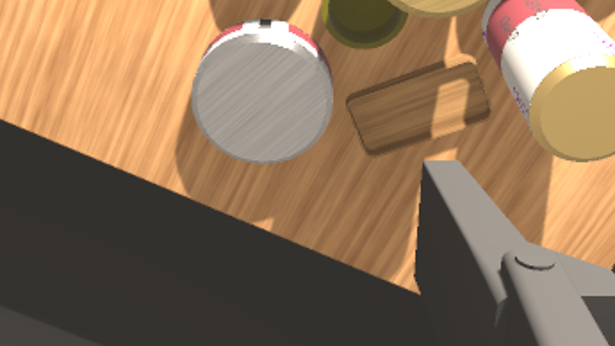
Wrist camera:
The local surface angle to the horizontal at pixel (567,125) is 0°.
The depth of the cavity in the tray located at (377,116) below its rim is 0.9 centimeters.
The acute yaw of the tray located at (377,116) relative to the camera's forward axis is 66°.
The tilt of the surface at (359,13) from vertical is 90°.
